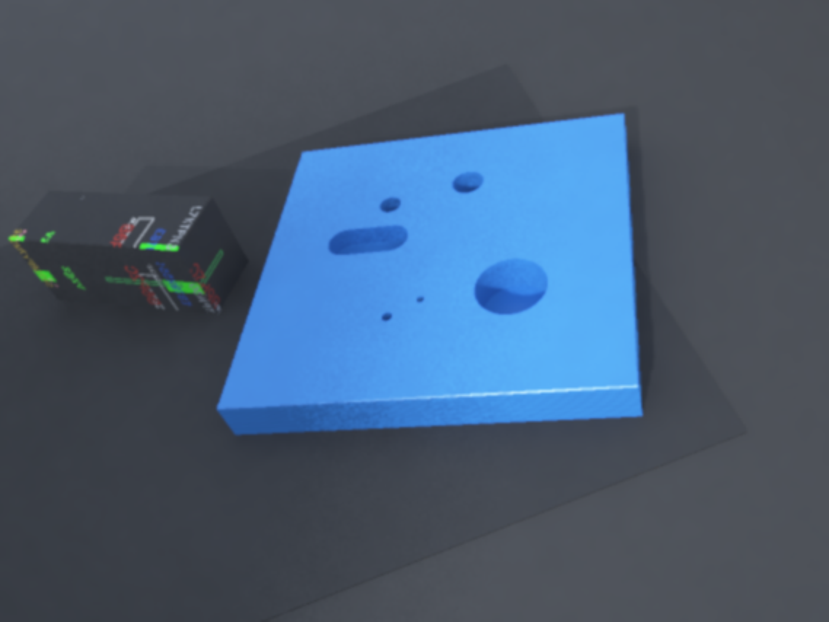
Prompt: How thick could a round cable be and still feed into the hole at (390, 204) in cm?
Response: About 1.3 centimetres

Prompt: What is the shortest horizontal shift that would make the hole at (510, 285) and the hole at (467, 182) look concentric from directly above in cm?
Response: About 8.9 centimetres

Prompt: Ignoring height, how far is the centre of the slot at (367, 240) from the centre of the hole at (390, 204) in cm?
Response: About 2.9 centimetres

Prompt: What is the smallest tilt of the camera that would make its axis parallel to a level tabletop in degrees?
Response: About 46°

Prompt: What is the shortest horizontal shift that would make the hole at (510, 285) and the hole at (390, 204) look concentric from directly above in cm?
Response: About 10.3 centimetres

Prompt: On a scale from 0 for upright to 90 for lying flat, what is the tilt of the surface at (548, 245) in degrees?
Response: About 90°

